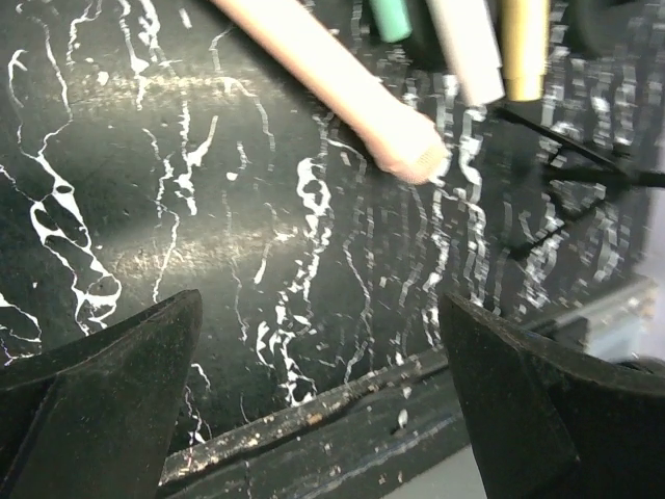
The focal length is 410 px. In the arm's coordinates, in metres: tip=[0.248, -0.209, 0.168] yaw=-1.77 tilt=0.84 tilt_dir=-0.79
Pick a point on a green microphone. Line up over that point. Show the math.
Green microphone: at (398, 26)
Spot straight below the gripper: (203, 239)
Gap right in the image ~ 0.134 m
Gap up in the image ~ 0.148 m
Image right, in the arm's axes = (cos(yaw), sin(yaw)) = (cos(-1.77), sin(-1.77)) = (-0.198, -0.980)
Image up, in the arm's axes = (-sin(yaw), cos(yaw)) = (0.980, -0.198)
Move = gap right * image right + gap up * image up = 0.134 * (-0.198, -0.980) + 0.148 * (0.980, -0.198) = (0.119, -0.161) m
Goal = tip + move = (0.248, -0.209) + (0.119, -0.161) = (0.367, -0.370) m
Distance to move = sqrt(0.119**2 + (-0.161)**2) = 0.200 m
Already lined up (within 0.02 m)? 0.200 >= 0.02, so no
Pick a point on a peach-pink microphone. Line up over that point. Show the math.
Peach-pink microphone: at (405, 145)
Spot straight below the gripper: (203, 239)
Gap right in the image ~ 0.133 m
Gap up in the image ~ 0.065 m
Image right, in the arm's axes = (cos(yaw), sin(yaw)) = (cos(-1.77), sin(-1.77)) = (-0.198, -0.980)
Image up, in the arm's axes = (-sin(yaw), cos(yaw)) = (0.980, -0.198)
Move = gap right * image right + gap up * image up = 0.133 * (-0.198, -0.980) + 0.065 * (0.980, -0.198) = (0.037, -0.143) m
Goal = tip + move = (0.248, -0.209) + (0.037, -0.143) = (0.285, -0.352) m
Distance to move = sqrt(0.037**2 + (-0.143)**2) = 0.148 m
Already lined up (within 0.02 m)? 0.148 >= 0.02, so no
